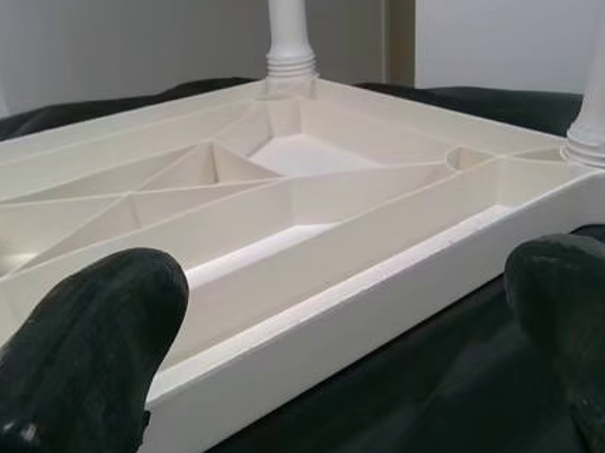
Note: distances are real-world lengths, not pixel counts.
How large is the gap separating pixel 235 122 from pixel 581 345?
381 millimetres

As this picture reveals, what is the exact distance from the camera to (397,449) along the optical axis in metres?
0.170

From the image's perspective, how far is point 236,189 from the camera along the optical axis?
0.940 ft

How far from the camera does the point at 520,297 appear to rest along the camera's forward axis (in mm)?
99

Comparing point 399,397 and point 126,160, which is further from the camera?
point 126,160

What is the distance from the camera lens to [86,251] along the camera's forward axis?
22.6cm

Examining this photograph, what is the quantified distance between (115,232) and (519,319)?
210mm

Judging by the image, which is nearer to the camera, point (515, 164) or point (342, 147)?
point (515, 164)

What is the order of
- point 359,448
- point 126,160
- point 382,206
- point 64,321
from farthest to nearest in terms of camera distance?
point 126,160, point 382,206, point 359,448, point 64,321

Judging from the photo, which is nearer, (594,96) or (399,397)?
(399,397)

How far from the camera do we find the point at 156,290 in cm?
9.1

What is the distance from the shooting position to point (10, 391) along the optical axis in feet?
0.201

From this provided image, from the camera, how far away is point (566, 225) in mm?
269

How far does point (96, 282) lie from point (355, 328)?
134mm

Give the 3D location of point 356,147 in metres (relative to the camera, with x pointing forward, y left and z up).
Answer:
(0.400, -0.038, 0.056)

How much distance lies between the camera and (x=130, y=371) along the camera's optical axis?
0.079 meters

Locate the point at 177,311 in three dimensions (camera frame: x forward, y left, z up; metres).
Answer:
(0.099, 0.022, -0.014)

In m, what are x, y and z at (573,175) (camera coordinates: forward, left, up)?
(0.278, -0.132, 0.025)

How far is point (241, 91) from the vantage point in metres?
0.477

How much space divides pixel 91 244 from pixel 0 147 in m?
0.186

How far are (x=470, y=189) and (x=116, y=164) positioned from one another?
233mm

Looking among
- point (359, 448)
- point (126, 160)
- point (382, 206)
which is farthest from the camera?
point (126, 160)

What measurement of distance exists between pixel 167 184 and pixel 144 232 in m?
0.102
